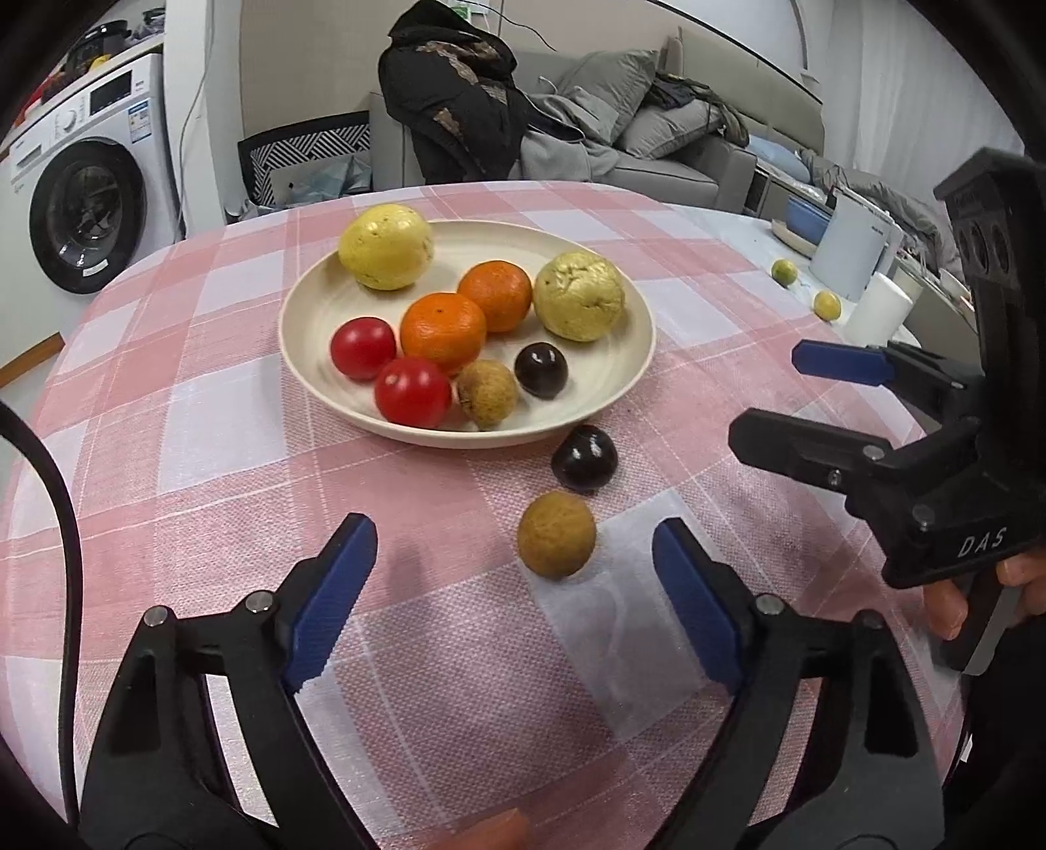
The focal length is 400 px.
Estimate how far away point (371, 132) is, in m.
1.162
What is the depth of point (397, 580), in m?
0.124
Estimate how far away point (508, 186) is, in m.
0.418
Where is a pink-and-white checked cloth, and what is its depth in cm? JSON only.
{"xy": [474, 688], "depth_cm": 10.2}
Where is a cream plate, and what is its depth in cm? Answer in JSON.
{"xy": [325, 299], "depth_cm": 20.8}
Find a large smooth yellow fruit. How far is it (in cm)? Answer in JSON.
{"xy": [386, 246], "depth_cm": 19.6}
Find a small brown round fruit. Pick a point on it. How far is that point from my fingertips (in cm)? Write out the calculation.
Where the fingertips would meet: at (511, 514), depth ≈ 13.1 cm
Small brown round fruit: at (557, 526), depth ≈ 12.0 cm
Forward = object depth - fingertip depth = 12.0 - 13.1 = -1.1 cm
Right of the fingertips ≈ 1.4 cm
Down from the fingertips ≈ 0.1 cm
Straight-line distance = √(forward² + right² + down²) = √((-1.1)² + 1.4² + 0.1²) = 1.8 cm
